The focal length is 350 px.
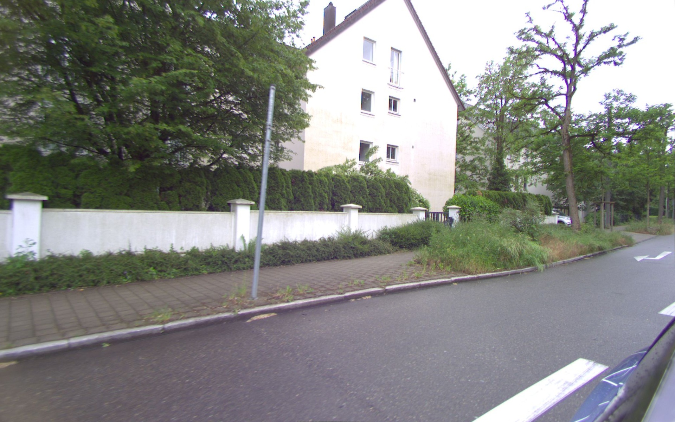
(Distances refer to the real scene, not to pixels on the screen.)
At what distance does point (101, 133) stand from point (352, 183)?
24.5ft

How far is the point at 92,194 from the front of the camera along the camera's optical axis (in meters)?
6.85

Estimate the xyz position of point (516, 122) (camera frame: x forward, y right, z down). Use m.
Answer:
(26.77, 14.07, -6.21)

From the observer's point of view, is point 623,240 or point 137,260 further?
point 623,240

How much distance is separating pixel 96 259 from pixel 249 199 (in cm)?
333

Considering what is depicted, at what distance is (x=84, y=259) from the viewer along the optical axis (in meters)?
6.12

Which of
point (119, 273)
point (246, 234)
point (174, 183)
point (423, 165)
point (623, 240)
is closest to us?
point (119, 273)

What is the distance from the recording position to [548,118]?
16655 millimetres

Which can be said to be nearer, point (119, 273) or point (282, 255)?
point (119, 273)

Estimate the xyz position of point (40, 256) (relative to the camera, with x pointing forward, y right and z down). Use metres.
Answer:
(5.97, -5.00, 0.81)

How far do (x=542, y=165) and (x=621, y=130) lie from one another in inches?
158

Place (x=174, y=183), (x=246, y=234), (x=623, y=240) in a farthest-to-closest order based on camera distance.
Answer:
(x=623, y=240), (x=246, y=234), (x=174, y=183)

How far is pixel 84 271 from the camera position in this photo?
5862mm

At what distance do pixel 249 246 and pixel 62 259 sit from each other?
142 inches

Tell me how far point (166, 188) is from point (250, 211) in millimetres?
1981

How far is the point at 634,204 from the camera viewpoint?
163 ft

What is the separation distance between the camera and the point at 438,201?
72.8 feet

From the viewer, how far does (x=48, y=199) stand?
638cm

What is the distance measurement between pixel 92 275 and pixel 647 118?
1852cm

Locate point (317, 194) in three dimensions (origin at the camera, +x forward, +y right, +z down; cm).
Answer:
(1064, -45, -38)

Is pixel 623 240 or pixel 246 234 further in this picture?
pixel 623 240

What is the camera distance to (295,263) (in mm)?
8414

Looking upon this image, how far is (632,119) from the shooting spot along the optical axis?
592 inches
